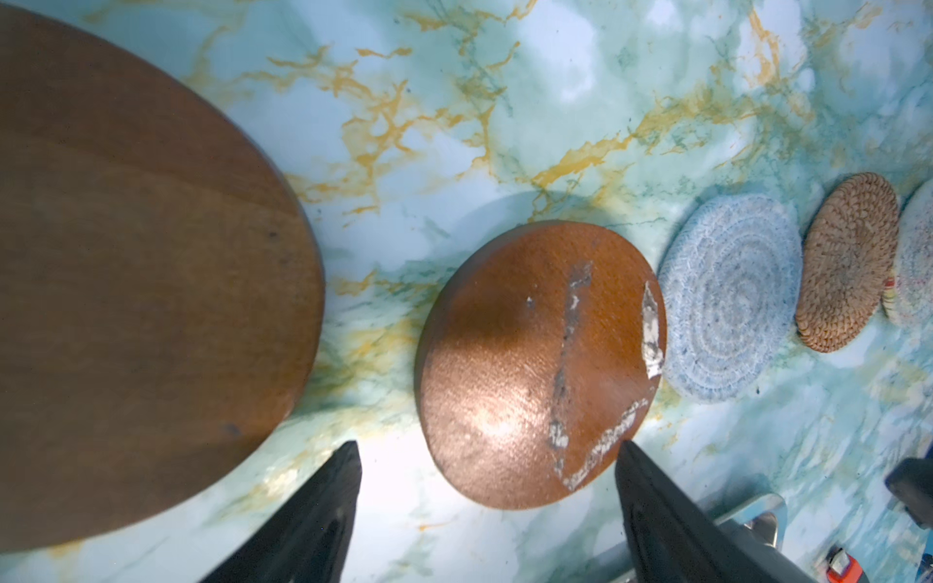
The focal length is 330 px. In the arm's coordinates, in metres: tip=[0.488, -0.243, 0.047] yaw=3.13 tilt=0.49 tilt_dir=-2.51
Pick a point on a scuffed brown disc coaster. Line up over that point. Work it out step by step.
Scuffed brown disc coaster: pixel (545, 334)
Spot straight below the gripper: (462, 421)
Offset right in the picture ≈ 0.032 m
Offset up in the picture ≈ 0.024 m
Picture right, in the arm's axes = (cos(yaw), sin(yaw)) = (cos(3.13), sin(3.13)) = (-1.000, 0.012)
Picture up, in the arm's axes = (-sin(yaw), cos(yaw)) = (-0.012, -1.000)
Move = offset right × picture right + offset up × picture up = 0.032 × (-1.000, 0.012) + 0.024 × (-0.012, -1.000) = (-0.032, -0.024) m
Goal = tip + move = (0.488, -0.243) + (-0.032, -0.024) = (0.456, -0.267) m
Length of the move = √((-0.032)² + (-0.024)²) = 0.040 m
Lined up to begin with (within 0.02 m)? 0.040 ≥ 0.02, so no
